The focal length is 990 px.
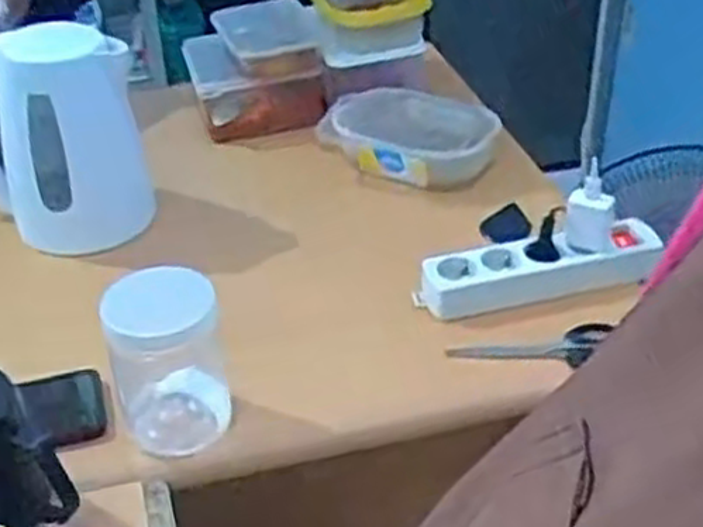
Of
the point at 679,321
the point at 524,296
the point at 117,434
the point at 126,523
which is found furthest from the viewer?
the point at 524,296

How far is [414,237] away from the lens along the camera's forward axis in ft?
3.668

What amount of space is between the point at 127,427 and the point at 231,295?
0.196 meters

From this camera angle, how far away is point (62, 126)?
1002mm

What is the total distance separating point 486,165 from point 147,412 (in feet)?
1.643

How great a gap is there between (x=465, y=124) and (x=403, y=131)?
0.071 meters

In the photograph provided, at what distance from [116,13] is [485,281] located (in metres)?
1.952

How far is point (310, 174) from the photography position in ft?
3.702

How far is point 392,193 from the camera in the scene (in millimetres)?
1128

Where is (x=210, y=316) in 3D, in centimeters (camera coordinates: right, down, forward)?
(-10.7, 4.0, 74.9)

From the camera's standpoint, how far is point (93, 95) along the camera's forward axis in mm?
1022

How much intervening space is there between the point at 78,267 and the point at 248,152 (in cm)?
27.5

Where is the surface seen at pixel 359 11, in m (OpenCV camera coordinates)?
(0.010, -0.300, 1.185)

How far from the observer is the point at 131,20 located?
2587 mm

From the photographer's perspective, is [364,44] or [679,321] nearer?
[679,321]

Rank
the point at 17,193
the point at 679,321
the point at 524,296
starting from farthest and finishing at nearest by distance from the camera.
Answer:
the point at 17,193, the point at 524,296, the point at 679,321

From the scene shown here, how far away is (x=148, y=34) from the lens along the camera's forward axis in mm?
2556

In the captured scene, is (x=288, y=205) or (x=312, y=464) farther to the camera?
(x=288, y=205)

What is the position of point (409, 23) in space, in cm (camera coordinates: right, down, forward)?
(7.4, -30.7, 127.1)

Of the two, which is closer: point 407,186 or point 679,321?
point 679,321

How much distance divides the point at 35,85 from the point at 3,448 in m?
0.407

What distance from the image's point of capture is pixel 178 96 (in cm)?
132.2

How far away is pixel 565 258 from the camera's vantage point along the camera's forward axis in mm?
968
